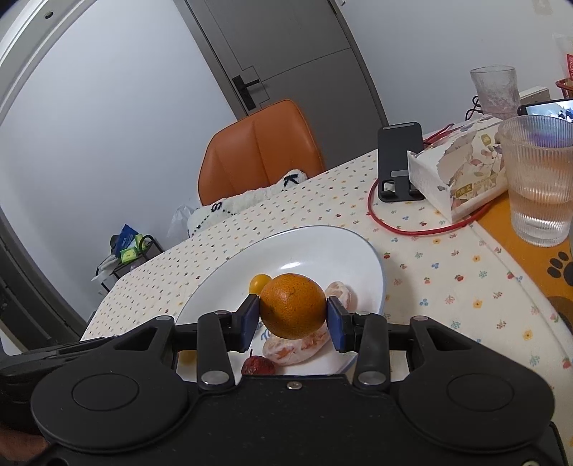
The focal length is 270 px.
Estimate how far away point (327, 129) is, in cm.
161.4
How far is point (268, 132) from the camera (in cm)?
76.1
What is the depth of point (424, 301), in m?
0.190
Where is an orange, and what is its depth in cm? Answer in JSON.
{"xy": [293, 303], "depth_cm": 12.8}
